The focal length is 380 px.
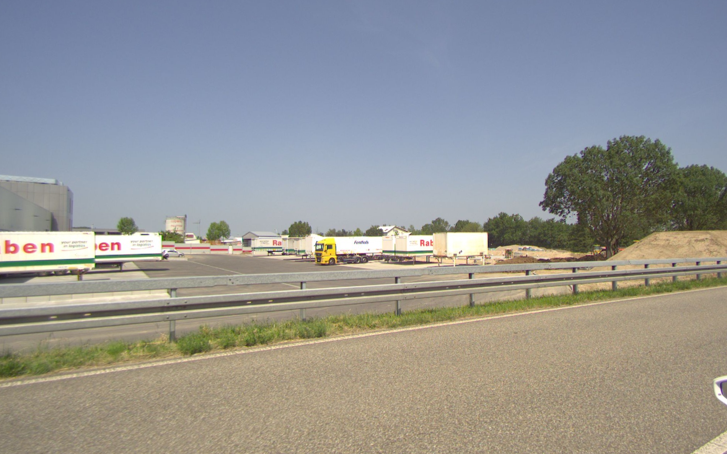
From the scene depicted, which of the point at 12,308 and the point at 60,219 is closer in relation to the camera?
the point at 12,308

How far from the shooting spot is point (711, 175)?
48418mm

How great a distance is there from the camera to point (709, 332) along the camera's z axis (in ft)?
19.3

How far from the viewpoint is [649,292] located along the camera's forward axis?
10.2 meters

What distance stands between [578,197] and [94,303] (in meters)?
42.5

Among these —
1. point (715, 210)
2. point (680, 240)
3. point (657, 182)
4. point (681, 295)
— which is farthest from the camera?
point (715, 210)

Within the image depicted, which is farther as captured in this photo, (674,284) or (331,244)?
(331,244)

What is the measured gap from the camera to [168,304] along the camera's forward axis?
1884cm

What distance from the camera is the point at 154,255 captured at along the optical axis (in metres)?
44.3

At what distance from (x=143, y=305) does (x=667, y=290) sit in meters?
20.9

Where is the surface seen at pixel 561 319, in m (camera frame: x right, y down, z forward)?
(3.55, 1.60, 6.69)

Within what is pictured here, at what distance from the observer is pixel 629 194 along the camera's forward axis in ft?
120

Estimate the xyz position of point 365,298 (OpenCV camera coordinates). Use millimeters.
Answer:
(45, 1230, 6757)

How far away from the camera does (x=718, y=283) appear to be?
12.4 meters

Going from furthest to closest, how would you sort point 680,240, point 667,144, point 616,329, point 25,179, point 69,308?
1. point 25,179
2. point 667,144
3. point 680,240
4. point 69,308
5. point 616,329

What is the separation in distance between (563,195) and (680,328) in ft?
119

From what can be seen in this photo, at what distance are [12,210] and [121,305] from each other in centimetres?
3654

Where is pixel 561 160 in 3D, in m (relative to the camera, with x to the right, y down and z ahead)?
(20.32, -6.50, 38.54)

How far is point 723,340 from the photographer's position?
547 cm

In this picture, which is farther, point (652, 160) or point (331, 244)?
point (331, 244)

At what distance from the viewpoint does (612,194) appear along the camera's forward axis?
126 feet

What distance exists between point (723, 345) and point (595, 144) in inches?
1440

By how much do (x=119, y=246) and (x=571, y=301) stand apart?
153ft
